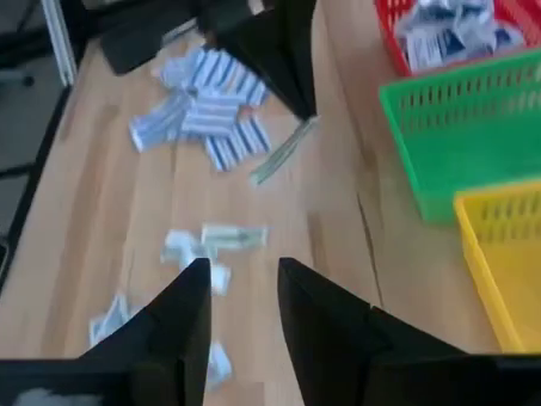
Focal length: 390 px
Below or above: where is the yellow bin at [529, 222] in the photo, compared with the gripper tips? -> Above
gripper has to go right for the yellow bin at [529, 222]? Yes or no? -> Yes
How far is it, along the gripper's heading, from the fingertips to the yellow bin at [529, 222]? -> Around 13.8 cm
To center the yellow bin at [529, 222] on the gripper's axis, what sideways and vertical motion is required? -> Right: 19.5 cm; down: 3.9 cm
